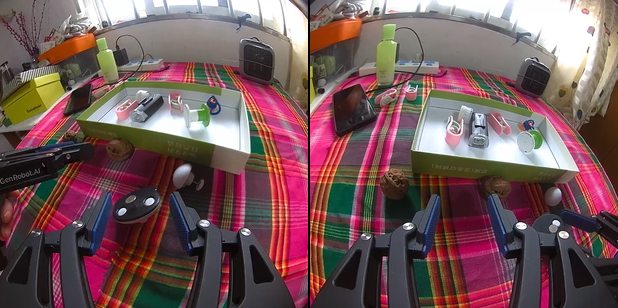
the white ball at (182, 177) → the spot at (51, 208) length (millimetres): 164
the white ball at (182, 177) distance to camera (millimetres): 132
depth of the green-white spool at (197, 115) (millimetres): 187
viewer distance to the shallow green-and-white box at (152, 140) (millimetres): 166
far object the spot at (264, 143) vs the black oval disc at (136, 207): spot at (264, 143)
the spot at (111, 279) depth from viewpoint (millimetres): 89
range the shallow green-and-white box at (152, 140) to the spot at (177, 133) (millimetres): 51
